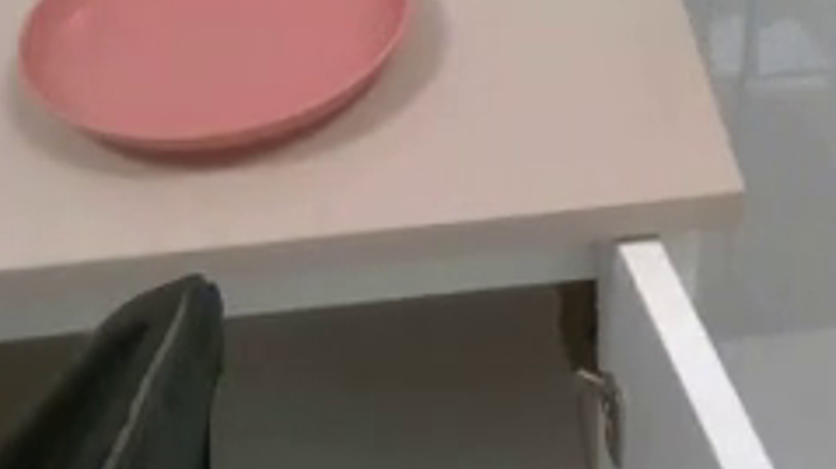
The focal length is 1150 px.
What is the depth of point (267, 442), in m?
0.848
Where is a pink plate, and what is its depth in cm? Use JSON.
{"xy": [215, 33], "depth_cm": 54.4}
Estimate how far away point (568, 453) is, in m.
0.834
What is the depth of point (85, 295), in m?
0.462
